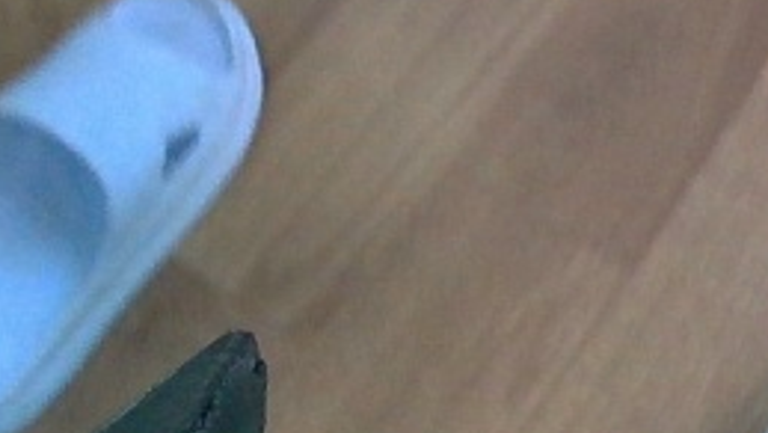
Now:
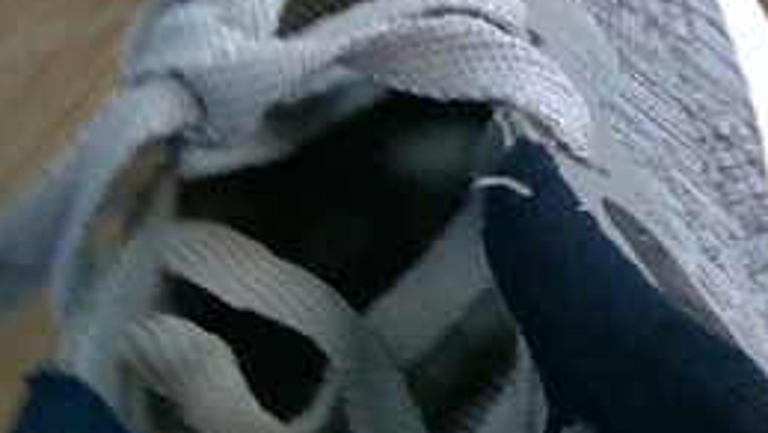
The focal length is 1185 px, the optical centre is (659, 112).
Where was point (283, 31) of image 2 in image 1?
moved
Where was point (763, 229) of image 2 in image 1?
moved
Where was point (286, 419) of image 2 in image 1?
moved
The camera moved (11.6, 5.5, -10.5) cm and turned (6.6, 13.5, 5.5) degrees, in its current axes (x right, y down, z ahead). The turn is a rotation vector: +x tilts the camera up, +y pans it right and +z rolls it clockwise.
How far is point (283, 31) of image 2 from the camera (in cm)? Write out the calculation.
In image 1: it moved, so can't triangulate
Depth by eye ≈ 13.2 cm
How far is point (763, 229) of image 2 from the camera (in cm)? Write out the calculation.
In image 1: it moved, so can't triangulate
Depth by eye ≈ 13.8 cm
